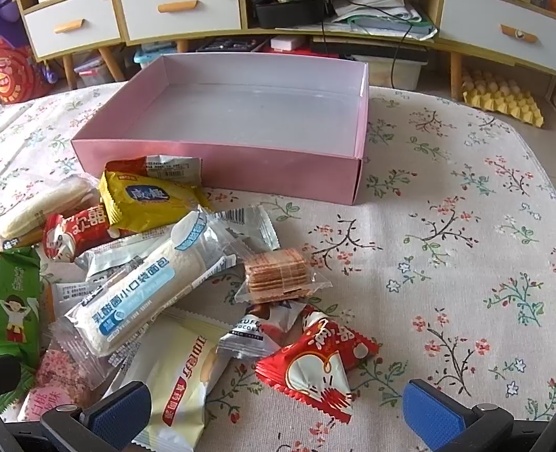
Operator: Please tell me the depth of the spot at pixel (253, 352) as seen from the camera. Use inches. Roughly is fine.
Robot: roughly 8 inches
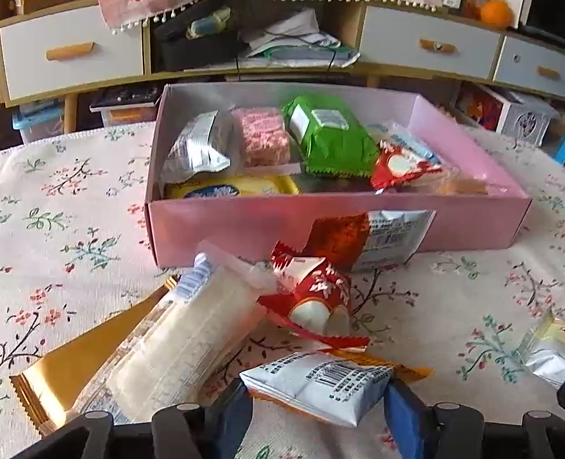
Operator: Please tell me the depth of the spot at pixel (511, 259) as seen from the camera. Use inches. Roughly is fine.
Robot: roughly 11 inches
